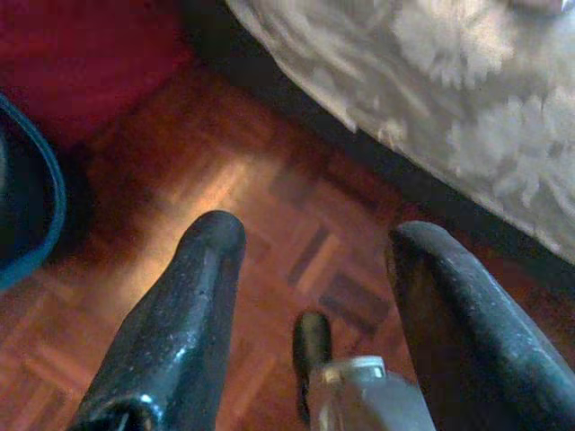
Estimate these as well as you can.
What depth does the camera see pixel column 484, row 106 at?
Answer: 36.4cm.
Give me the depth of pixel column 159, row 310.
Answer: 6.1cm.
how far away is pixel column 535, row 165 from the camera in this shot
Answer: 39.5cm.
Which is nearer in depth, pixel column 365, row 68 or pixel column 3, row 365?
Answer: Pixel column 365, row 68.
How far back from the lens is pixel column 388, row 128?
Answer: 49.6cm.
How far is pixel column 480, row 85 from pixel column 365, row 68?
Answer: 12.9cm.
